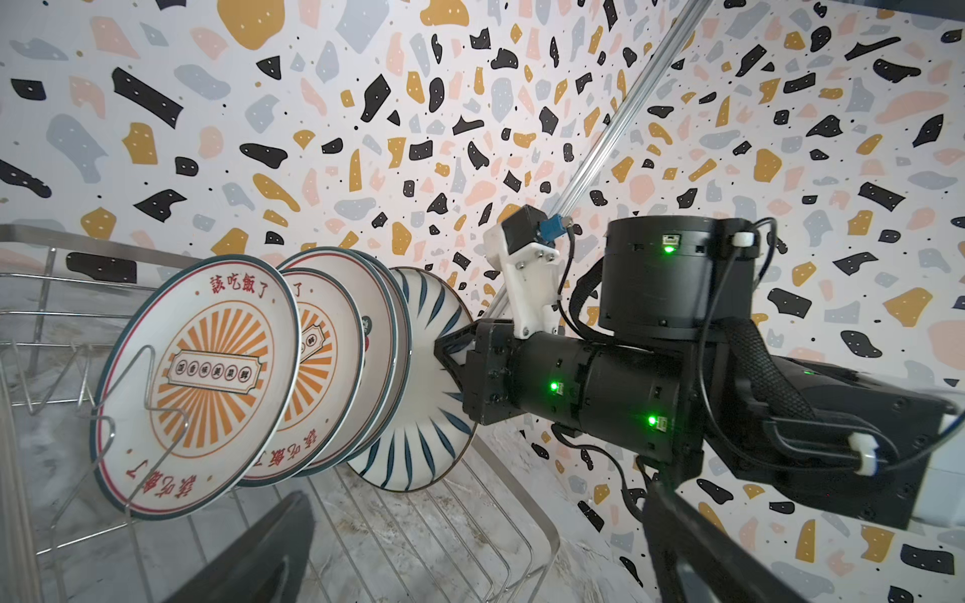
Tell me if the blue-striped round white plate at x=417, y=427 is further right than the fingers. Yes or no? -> No.
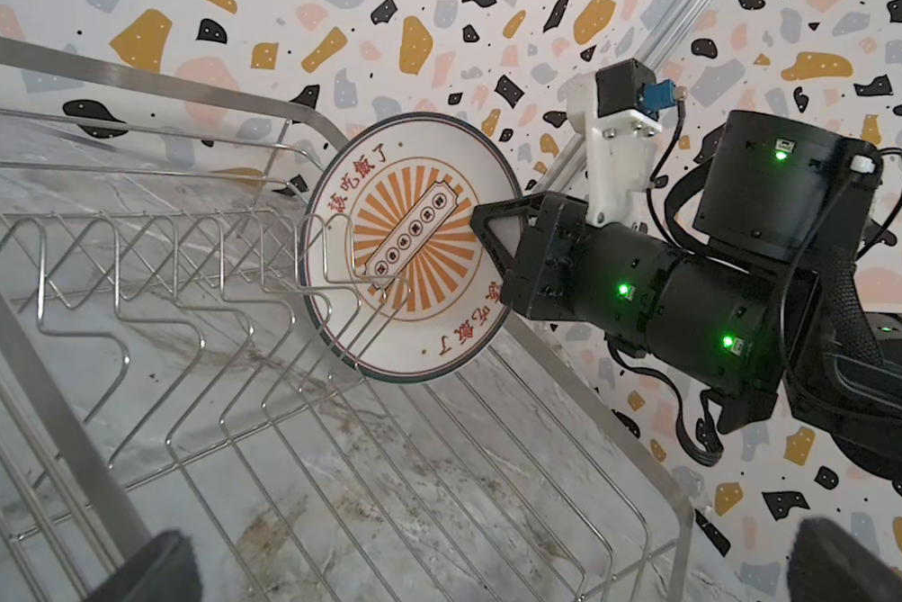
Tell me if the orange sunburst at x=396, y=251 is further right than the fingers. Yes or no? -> No.
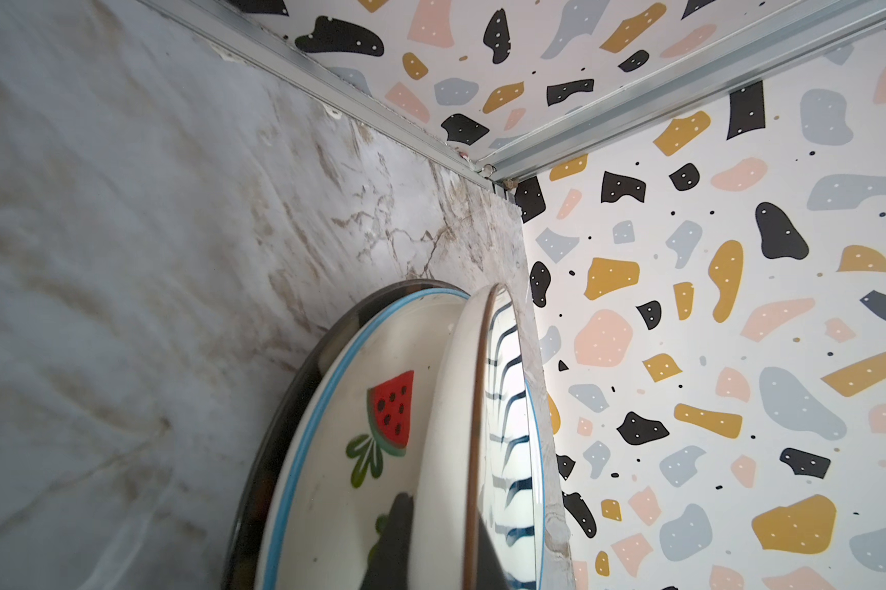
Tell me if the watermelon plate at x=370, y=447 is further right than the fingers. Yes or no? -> No.
